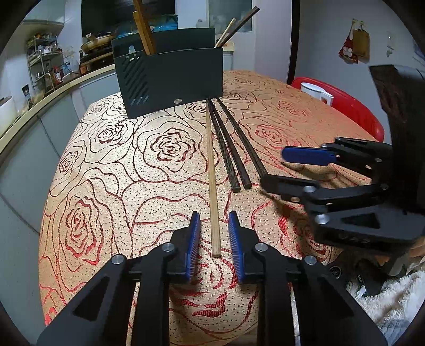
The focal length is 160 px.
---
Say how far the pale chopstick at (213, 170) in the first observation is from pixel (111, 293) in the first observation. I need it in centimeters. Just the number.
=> 14.3
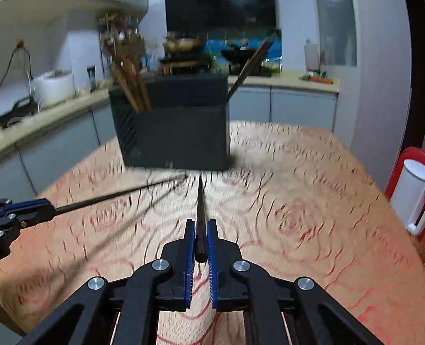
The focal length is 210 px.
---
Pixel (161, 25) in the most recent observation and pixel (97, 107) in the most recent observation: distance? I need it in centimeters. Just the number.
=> 110.2
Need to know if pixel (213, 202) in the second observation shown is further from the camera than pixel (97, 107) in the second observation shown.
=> No
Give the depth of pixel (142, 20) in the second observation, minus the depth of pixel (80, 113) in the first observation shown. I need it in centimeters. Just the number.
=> 58.4
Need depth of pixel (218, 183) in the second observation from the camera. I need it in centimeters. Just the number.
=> 33.3
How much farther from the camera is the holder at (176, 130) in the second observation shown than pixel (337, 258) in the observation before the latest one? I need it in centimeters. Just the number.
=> 23.8
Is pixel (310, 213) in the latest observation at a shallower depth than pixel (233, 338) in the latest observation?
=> No
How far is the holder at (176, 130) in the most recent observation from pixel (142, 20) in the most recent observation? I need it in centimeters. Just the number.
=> 176.4
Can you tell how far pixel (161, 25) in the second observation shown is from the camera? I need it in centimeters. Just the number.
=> 140.3
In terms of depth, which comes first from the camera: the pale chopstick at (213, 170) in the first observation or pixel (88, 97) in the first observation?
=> pale chopstick at (213, 170) in the first observation
